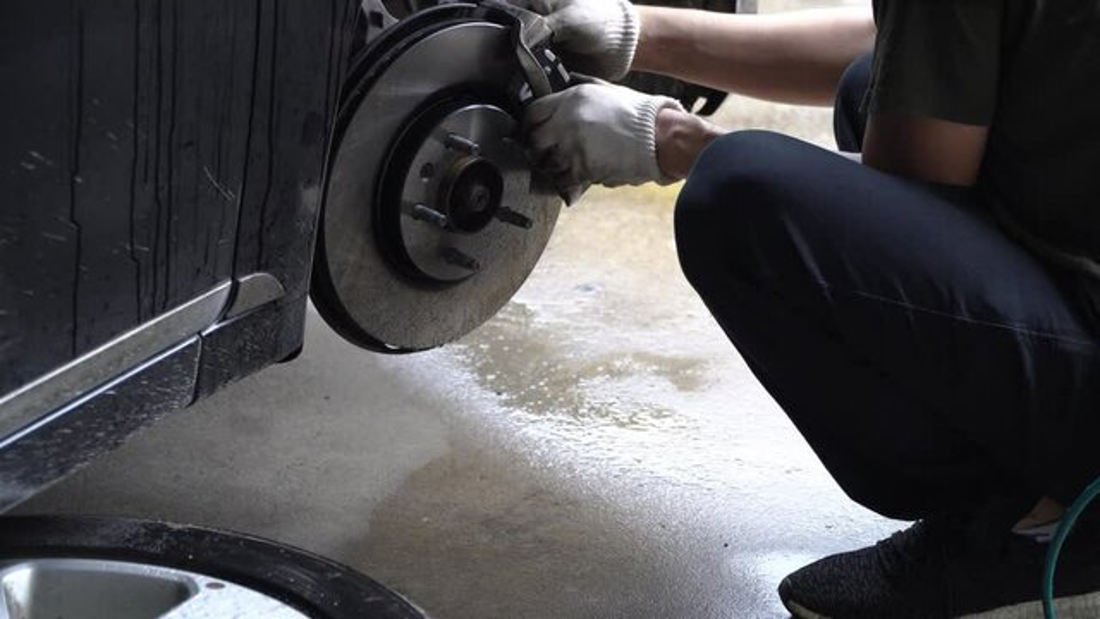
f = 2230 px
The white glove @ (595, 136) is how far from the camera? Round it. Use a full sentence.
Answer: Seen from the camera, the white glove @ (595, 136) lies at a depth of 1.9 metres.
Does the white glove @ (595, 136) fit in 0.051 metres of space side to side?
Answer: No.
